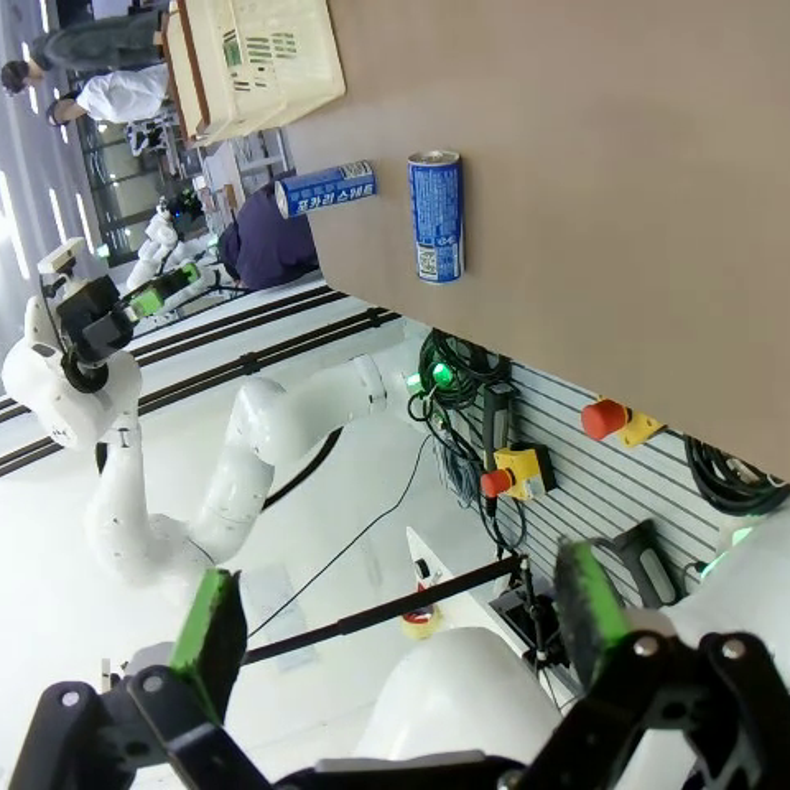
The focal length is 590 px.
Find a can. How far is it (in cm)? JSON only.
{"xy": [436, 198], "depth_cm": 56.5}
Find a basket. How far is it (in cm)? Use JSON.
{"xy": [265, 65], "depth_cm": 69.4}
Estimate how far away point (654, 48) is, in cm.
30.3
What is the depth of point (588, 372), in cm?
50.0
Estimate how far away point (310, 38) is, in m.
0.707
